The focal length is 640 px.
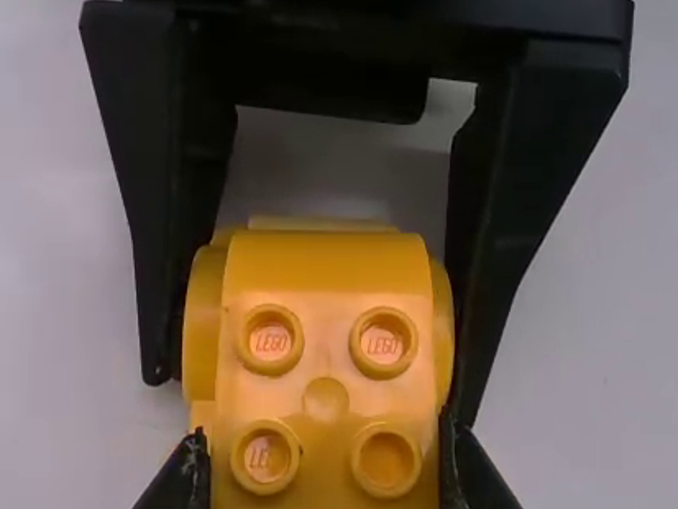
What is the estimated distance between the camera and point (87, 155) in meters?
0.179

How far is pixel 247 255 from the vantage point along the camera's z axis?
102 mm

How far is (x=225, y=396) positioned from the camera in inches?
3.64

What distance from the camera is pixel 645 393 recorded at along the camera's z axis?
0.165 metres

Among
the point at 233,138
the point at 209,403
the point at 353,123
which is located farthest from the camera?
the point at 353,123

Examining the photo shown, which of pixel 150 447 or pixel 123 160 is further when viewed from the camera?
pixel 150 447

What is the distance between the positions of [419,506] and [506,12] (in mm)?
84

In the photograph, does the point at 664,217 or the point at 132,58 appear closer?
the point at 132,58

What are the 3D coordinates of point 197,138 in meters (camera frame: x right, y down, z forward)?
(-0.030, -0.025, 0.133)

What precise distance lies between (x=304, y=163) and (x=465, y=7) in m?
0.080

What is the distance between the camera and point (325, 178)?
184 millimetres

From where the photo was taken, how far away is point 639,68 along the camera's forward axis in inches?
8.46

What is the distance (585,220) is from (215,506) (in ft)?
0.451

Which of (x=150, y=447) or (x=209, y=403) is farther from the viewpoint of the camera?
(x=150, y=447)

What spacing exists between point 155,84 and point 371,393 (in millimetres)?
70

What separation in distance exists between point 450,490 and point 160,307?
7.5 cm

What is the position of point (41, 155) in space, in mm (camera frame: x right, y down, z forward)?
(-86, -29, 178)

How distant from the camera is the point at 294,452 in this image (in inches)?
3.38

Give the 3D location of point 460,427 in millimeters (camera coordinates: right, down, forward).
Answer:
(17, 24, 92)

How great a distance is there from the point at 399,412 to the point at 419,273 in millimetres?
22

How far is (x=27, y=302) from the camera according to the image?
158 mm

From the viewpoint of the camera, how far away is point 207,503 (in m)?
0.086

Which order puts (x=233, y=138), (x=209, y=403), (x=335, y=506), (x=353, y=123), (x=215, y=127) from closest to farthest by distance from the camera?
(x=335, y=506)
(x=209, y=403)
(x=215, y=127)
(x=233, y=138)
(x=353, y=123)
